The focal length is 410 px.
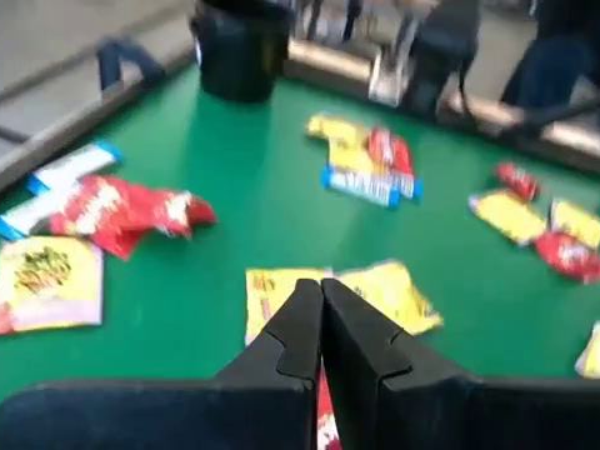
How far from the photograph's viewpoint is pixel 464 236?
46.1 centimetres

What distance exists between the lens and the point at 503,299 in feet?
1.318

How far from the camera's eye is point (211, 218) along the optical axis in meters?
0.381

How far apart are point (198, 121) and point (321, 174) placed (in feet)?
0.569

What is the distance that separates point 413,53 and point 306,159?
259 mm

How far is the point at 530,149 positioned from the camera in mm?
639

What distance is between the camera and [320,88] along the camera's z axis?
0.658m

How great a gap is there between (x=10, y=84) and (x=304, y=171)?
89.09 inches

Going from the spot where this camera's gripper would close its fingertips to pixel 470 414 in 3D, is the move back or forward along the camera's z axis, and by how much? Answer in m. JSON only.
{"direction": "back", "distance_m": 0.072}

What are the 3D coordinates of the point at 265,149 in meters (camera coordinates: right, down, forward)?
(-0.043, -0.093, 0.501)

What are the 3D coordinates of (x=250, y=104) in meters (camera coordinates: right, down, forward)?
(-0.070, -0.170, 0.572)

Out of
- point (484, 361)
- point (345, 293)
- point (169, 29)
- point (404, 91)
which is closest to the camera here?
point (345, 293)

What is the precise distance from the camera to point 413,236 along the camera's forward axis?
1.447 ft

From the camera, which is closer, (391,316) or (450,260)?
(391,316)

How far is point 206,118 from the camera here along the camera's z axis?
20.68 inches

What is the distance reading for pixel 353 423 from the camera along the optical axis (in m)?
0.074

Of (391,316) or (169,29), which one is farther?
(169,29)

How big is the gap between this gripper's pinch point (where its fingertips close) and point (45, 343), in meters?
0.249

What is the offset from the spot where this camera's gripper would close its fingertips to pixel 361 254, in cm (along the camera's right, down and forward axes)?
(5.4, 0.9, 29.4)

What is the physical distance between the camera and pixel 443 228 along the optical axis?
0.464 m

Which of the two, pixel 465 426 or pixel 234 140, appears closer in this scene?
pixel 465 426

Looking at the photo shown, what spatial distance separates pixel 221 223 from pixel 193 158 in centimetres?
10.9

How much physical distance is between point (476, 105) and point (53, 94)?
2.125 m

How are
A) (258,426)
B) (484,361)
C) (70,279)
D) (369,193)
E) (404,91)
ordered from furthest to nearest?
(404,91)
(369,193)
(484,361)
(70,279)
(258,426)

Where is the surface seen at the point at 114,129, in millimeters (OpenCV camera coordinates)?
(-216, -111, 463)

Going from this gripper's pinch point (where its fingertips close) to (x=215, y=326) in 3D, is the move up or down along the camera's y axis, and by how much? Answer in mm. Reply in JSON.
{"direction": "down", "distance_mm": 58}

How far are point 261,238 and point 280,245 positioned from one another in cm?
1.9
